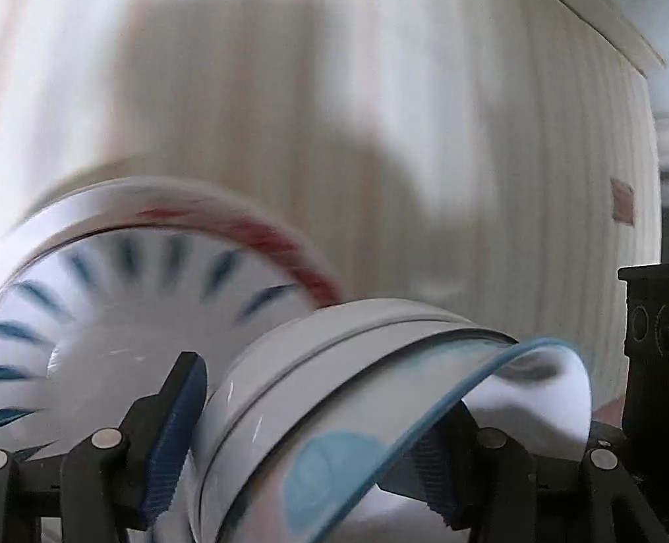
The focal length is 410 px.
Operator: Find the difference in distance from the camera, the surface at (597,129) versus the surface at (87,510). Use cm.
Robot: How much farther the surface at (597,129) is than the surface at (87,510) from the camera: 30.3 centimetres.
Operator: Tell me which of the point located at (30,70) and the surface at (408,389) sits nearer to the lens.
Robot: Of the point located at (30,70) and the surface at (408,389), the shallower in depth is the surface at (408,389).
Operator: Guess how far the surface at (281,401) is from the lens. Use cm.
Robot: The surface at (281,401) appears at a camera distance of 8.0 centimetres.
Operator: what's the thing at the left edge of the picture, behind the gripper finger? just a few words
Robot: a white bowl with blue marks
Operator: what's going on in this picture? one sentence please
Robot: a black two-fingered gripper is around some stacked bowls, next to another bowl with blue marks inside, on a pale striped surface.
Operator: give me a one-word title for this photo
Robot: bowls
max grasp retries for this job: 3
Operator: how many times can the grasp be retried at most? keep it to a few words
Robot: 3 retries
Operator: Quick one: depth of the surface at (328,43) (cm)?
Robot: In camera coordinates, the surface at (328,43) has a depth of 21.4 centimetres.
